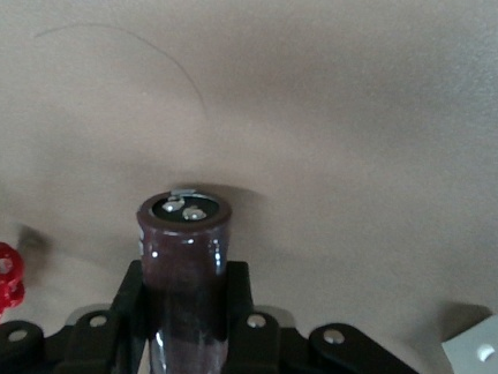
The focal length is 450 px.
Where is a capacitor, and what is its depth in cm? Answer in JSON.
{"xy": [182, 290], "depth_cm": 13.1}
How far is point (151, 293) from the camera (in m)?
0.14
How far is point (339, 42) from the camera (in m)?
0.14
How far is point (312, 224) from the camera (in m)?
0.16
